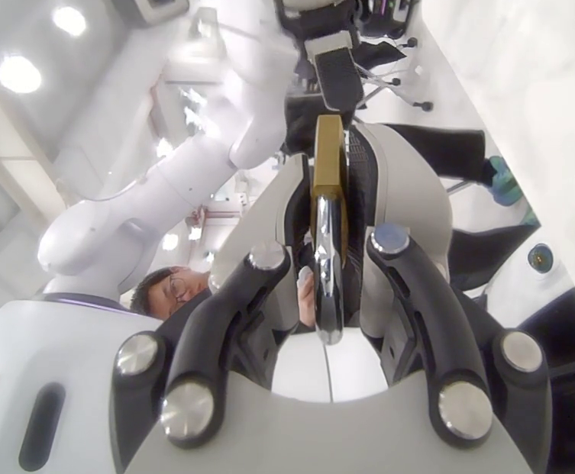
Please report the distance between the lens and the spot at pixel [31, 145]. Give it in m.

3.87 m

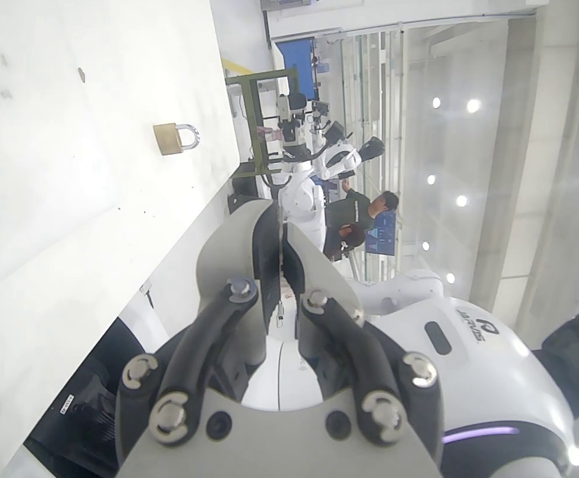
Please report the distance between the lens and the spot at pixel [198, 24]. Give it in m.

0.59 m

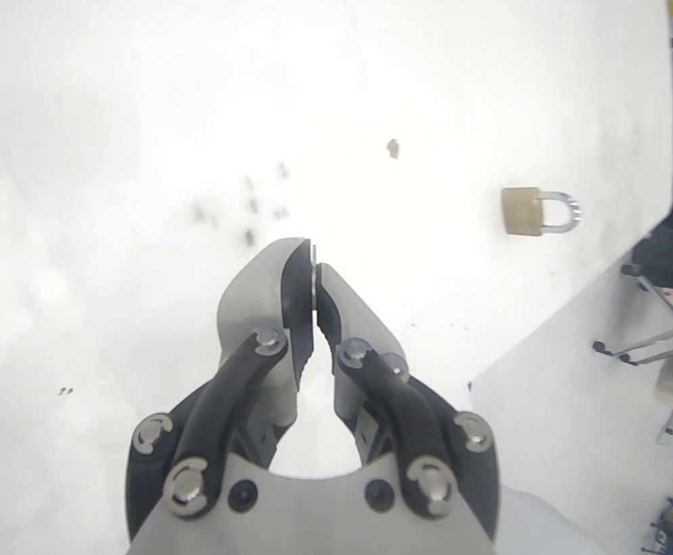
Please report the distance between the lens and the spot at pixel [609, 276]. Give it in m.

1.94 m

